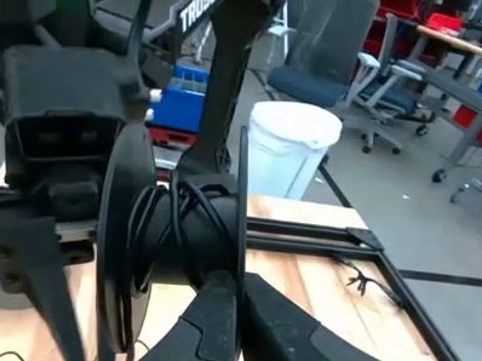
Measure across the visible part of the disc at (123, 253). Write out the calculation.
Physical size ≈ 7.0 cm
Edge pixels: (118, 352), (130, 125)
Apparent size = √((130 − 118)² + (352 − 125)²) = 227 px
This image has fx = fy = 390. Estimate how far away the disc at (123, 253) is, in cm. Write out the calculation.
Distance = focal length × physical size ÷ apparent size = 390 × 7.0 ÷ 227 = 12.0 cm
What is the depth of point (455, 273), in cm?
224.4
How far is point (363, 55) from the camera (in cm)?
266.1
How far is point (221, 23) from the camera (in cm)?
48.4
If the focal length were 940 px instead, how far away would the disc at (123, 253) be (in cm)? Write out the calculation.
Distance = focal length × physical size ÷ apparent size = 940 × 7.0 ÷ 227 = 29.0 cm
